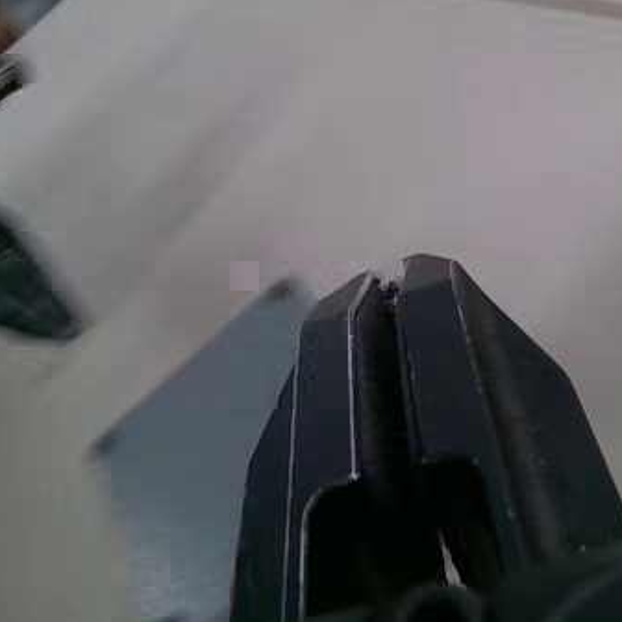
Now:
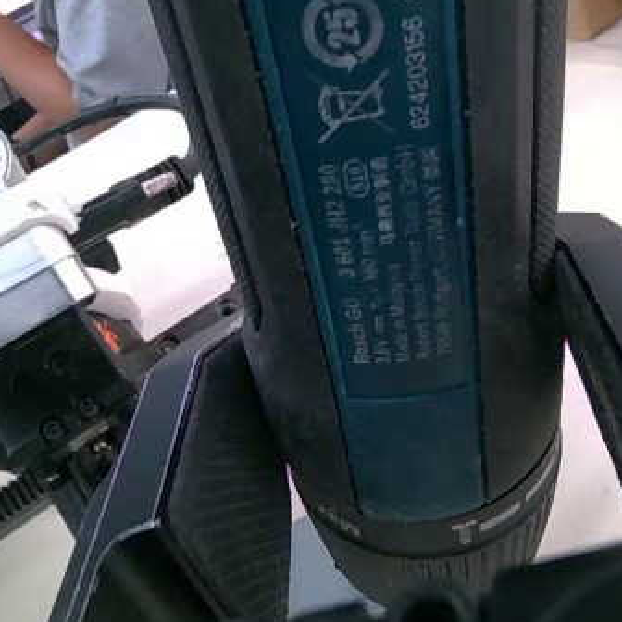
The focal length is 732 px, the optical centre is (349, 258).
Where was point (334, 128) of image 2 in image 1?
out of view
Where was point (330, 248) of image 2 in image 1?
moved
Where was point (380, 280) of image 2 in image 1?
moved
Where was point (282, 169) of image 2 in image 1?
moved
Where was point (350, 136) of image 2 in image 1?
out of view
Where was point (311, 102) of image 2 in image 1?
out of view
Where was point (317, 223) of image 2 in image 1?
moved
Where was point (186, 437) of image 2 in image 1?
on the gripper
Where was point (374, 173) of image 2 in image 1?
out of view
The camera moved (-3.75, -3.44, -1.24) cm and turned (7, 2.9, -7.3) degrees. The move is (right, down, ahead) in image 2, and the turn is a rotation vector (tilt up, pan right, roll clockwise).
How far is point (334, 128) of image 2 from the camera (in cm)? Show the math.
Same point in image 1: out of view, so can't triangulate
Depth ~ 5.8 cm
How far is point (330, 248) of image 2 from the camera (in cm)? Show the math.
Same point in image 1: it moved, so can't triangulate
Depth ~ 6.3 cm
